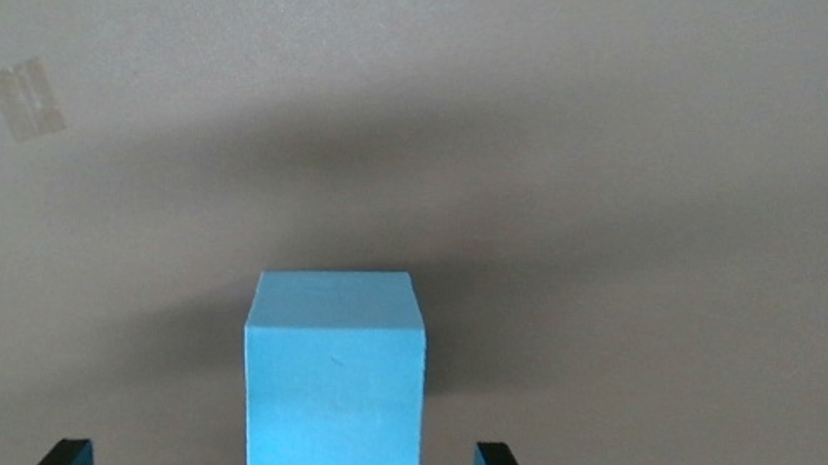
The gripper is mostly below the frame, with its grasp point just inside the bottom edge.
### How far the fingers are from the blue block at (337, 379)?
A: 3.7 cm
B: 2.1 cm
A: 3.7 cm

